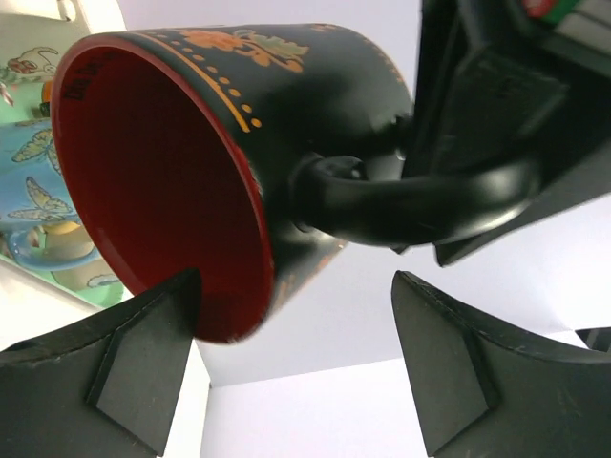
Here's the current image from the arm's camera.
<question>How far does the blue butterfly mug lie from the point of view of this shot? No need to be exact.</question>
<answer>0.29m</answer>
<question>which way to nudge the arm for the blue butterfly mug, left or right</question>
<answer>Left</answer>
